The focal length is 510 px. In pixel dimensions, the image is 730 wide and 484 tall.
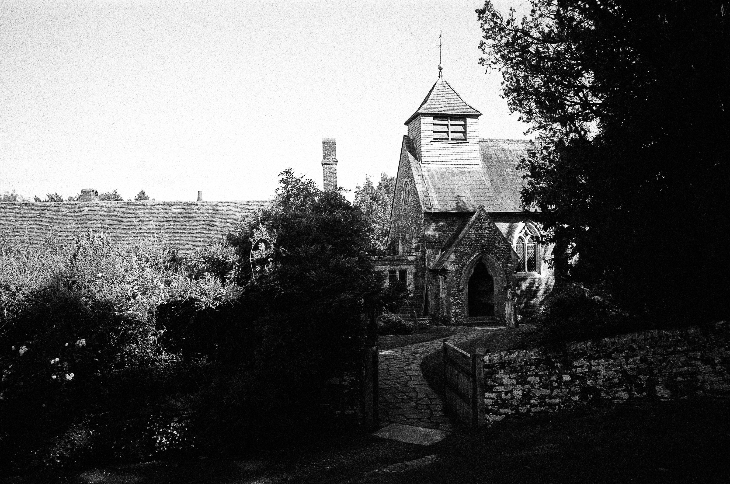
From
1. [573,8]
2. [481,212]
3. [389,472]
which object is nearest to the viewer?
[389,472]

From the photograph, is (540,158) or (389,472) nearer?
(389,472)

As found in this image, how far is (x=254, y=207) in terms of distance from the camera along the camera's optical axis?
2705 centimetres

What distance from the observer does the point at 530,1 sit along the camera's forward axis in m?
11.2

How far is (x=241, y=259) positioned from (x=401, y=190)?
2022 centimetres

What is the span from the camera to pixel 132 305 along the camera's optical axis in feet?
32.0

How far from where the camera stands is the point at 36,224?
25.4m

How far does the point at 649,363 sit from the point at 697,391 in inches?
31.0

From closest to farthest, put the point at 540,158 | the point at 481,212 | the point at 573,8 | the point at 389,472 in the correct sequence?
the point at 389,472, the point at 573,8, the point at 540,158, the point at 481,212

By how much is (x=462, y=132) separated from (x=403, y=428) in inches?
841

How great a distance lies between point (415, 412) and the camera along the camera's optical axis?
11.0m

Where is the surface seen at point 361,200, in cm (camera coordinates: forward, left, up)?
(5125, 32, 411)

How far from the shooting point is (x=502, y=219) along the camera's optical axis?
88.4 ft

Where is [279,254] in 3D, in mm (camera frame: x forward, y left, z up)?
(10195, 1693, -251)

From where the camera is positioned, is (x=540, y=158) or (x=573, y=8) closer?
(x=573, y=8)

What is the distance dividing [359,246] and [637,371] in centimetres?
567

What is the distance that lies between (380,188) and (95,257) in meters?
47.7

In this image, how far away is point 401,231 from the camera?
97.4 ft

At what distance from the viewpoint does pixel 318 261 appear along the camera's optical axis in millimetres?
9852

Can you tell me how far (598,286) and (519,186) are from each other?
50.6ft

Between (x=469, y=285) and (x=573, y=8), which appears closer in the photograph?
(x=573, y=8)

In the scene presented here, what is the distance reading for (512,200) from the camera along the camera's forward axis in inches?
1073

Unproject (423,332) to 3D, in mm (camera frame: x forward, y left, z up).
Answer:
(22203, -2524, -3926)
